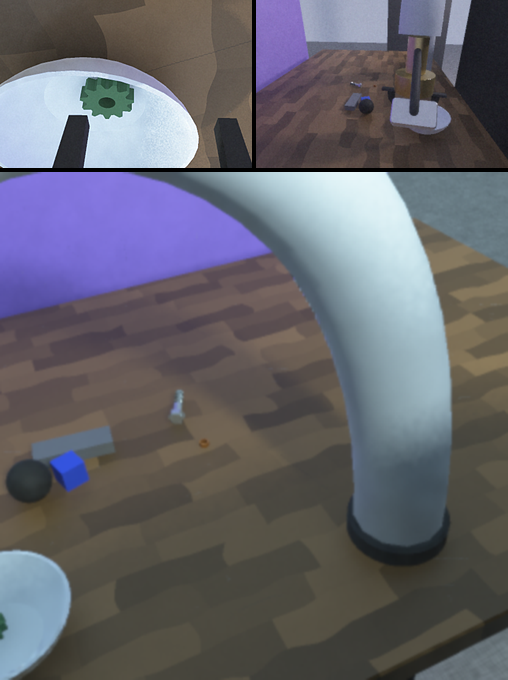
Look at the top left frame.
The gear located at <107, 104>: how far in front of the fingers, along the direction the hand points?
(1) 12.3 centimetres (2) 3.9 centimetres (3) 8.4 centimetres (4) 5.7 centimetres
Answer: 2
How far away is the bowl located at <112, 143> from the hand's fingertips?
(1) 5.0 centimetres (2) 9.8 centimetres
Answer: 2
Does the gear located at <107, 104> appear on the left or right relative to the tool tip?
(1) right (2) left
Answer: 2
